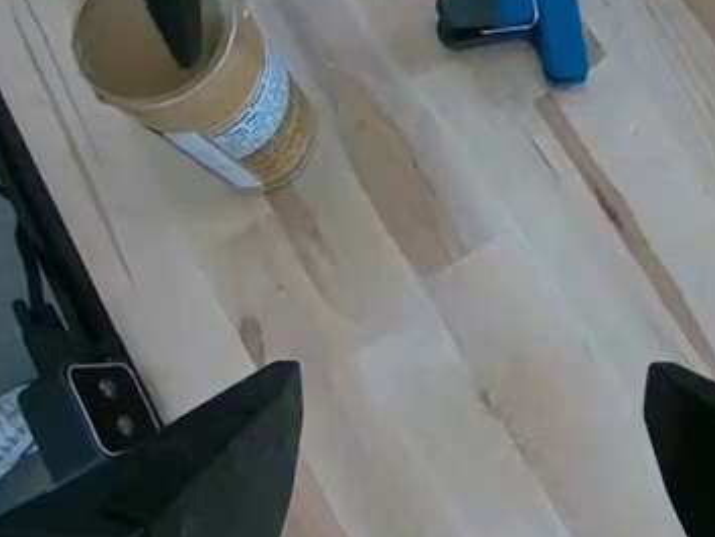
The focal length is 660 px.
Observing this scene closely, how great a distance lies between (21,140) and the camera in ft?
1.20

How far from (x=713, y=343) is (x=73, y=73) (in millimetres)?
348

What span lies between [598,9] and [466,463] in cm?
22.5

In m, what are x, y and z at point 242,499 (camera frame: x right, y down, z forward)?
(-0.014, 0.028, 0.080)

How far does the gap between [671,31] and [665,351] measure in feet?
0.50

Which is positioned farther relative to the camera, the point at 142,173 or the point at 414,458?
the point at 142,173

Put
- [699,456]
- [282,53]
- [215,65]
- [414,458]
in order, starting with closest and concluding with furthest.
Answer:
1. [699,456]
2. [215,65]
3. [414,458]
4. [282,53]

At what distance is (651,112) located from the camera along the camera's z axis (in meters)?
0.30

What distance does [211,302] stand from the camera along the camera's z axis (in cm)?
32.8

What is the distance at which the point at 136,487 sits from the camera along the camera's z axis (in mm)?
66

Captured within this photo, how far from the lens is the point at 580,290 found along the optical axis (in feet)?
0.96

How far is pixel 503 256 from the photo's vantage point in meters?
0.30

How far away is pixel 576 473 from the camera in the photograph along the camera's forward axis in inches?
11.06

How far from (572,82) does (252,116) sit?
148 mm

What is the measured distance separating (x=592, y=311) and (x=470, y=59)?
0.443 feet

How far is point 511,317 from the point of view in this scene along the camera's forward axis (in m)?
0.30

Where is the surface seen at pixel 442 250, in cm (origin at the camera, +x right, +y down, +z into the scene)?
(4.1, -0.8, 30.8)

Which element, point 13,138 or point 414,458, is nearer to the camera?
point 414,458

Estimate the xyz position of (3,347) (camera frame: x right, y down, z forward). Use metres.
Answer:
(-0.617, 0.139, 1.202)

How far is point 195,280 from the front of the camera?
33.2cm

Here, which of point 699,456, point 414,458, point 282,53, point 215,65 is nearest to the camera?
point 699,456

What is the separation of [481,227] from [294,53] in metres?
0.13
